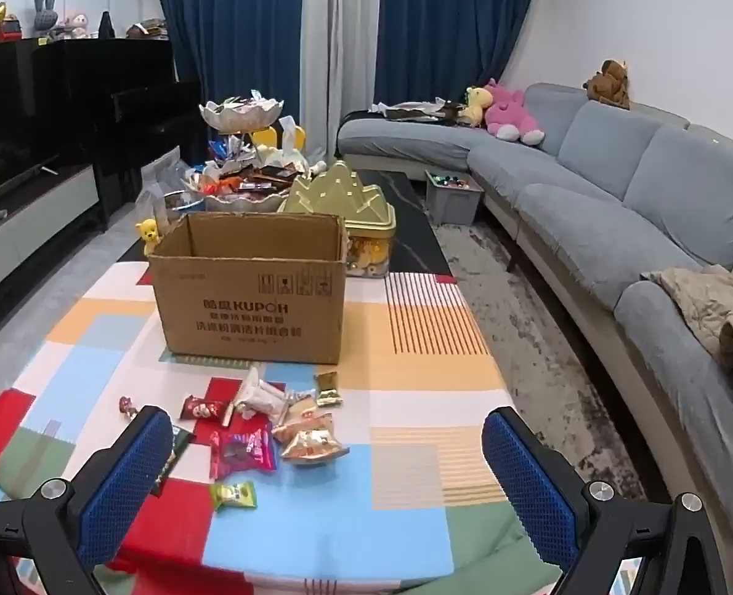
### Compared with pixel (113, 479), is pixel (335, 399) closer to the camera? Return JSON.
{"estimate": false}

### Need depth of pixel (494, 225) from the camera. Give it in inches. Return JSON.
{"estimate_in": 77.9}

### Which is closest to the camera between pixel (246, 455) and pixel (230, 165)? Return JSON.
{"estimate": "pixel (246, 455)"}

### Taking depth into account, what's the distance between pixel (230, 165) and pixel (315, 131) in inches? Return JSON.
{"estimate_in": 78.3}

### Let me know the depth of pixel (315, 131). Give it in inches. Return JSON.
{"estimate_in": 103.4}

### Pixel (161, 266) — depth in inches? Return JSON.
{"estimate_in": 15.2}

